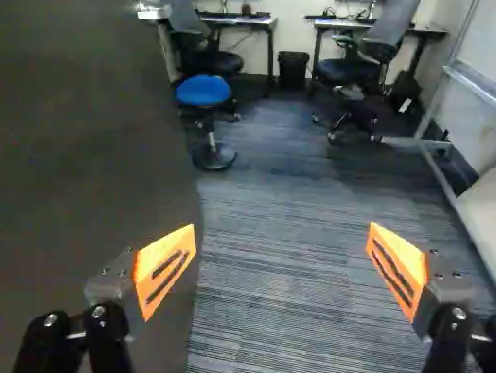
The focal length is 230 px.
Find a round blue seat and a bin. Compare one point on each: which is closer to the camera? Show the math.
Round blue seat: at (201, 90), depth ≈ 134.0 cm
Bin: at (292, 60), depth ≈ 275.1 cm
Comparison: 134.0 < 275.1
Closer: round blue seat
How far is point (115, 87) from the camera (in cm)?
48.3
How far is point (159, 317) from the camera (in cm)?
64.2
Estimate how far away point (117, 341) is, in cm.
9.1
